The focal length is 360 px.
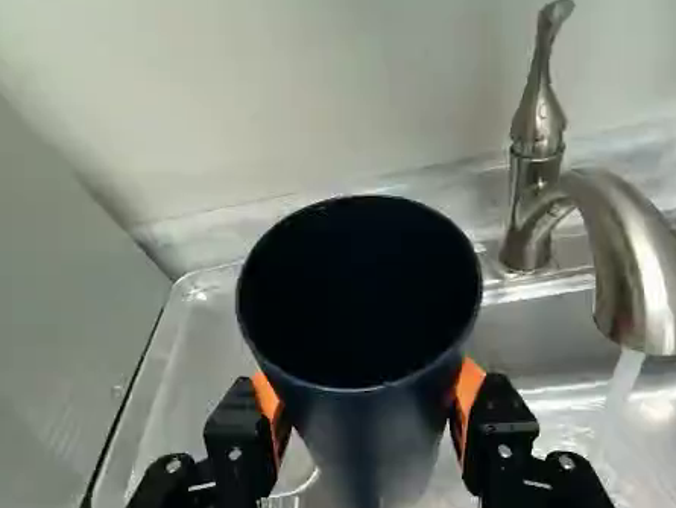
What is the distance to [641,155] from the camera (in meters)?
0.422

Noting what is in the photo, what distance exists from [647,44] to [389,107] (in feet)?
0.894

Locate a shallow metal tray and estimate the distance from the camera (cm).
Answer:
(186,387), 44.1 cm

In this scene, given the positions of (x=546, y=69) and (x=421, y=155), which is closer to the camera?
(x=546, y=69)

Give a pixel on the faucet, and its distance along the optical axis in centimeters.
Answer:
(634, 256), 17.9 centimeters

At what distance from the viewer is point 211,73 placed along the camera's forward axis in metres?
0.416

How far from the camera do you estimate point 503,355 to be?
1.543ft

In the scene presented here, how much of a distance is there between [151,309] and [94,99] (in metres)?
0.249

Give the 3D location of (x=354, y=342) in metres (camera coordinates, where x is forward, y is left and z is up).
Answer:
(0.174, -0.008, -0.044)

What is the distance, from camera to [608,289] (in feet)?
0.600

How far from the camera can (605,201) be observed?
204 millimetres

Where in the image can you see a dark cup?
(377, 425)

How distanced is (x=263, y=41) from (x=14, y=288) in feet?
1.066

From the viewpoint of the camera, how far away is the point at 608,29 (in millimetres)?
365

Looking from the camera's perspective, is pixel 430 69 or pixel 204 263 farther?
pixel 204 263

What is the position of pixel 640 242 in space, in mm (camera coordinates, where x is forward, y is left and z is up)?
(181, -160, 6)

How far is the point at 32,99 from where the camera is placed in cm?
44.2

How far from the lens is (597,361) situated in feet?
1.524

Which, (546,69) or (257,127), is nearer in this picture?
(546,69)

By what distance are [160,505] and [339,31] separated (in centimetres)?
40.6
